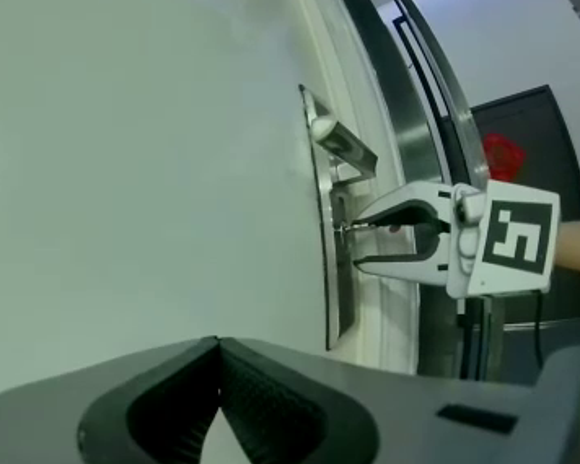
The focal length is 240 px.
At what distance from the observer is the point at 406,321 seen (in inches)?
14.96

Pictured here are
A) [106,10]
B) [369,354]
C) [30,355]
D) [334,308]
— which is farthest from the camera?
[369,354]

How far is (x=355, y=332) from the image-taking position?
1.094 feet

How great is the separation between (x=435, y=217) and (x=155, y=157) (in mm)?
269

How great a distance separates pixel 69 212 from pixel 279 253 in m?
0.172

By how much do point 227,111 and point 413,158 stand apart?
55.0cm

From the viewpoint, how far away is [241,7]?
244mm

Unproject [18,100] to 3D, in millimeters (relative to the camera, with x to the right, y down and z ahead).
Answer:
(-142, -73, 69)

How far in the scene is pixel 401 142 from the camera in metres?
0.615

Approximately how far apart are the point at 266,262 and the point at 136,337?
12.1 centimetres

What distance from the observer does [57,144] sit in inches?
3.51

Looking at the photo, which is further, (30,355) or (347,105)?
(347,105)

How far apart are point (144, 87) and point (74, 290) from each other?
5.67 inches

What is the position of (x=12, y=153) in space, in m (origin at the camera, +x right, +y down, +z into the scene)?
(-0.137, -0.039, 0.069)

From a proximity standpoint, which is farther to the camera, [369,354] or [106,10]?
[369,354]

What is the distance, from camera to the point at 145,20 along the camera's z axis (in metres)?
0.136

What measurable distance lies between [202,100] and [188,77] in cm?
2.4

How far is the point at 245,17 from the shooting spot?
24.6cm

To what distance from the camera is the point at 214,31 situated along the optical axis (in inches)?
7.80

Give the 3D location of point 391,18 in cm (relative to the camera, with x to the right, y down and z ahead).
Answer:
(68.6, -121.6, 117.7)

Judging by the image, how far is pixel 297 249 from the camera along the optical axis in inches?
9.85

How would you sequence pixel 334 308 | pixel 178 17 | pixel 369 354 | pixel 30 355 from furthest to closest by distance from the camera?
1. pixel 369 354
2. pixel 334 308
3. pixel 178 17
4. pixel 30 355

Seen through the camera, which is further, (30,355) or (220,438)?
(220,438)
